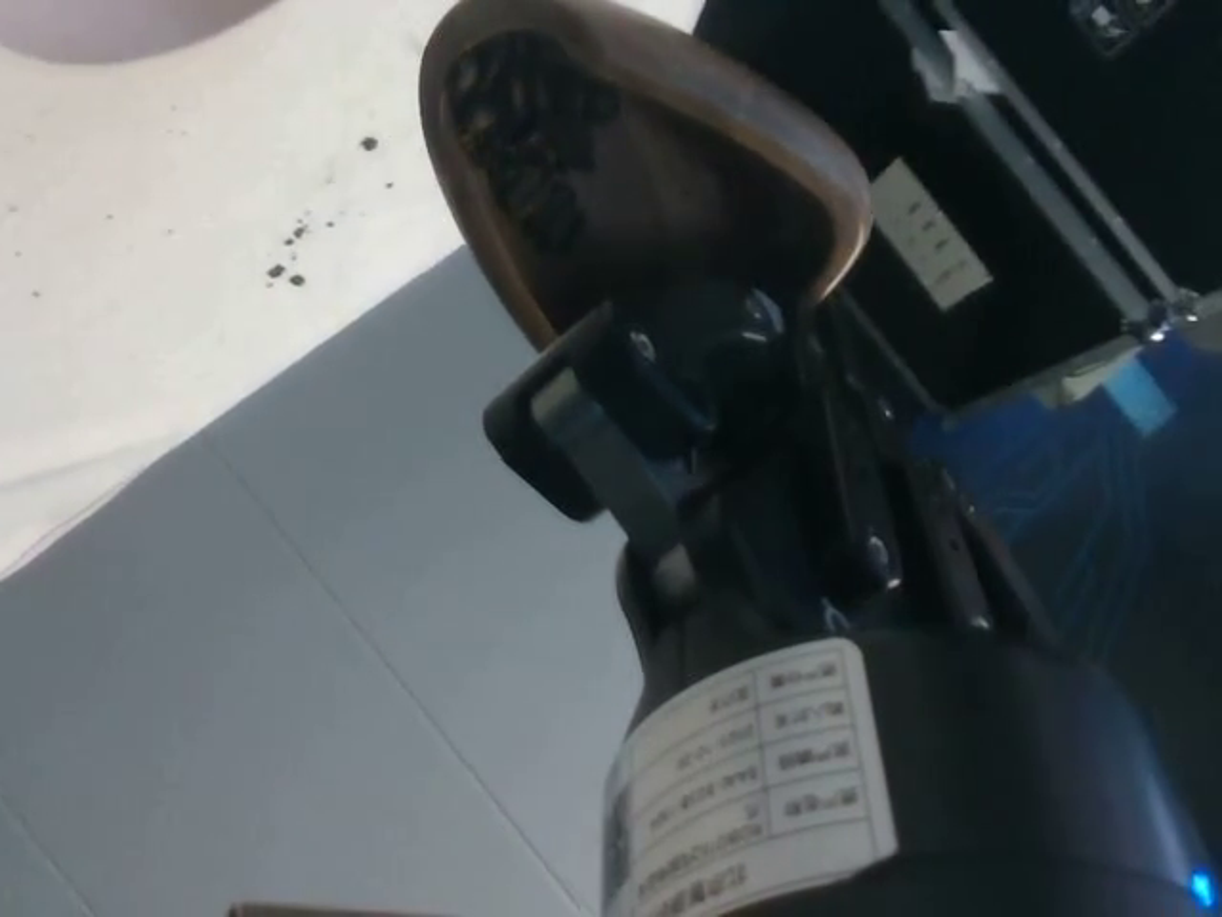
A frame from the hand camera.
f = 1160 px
how big is the white label at pixel (909, 218) lengthwise
Give it in m. Digits only. 0.32
How far is the white label at pixel (909, 218) from me, looking through this camera? Give it in m. Digits only. 2.41
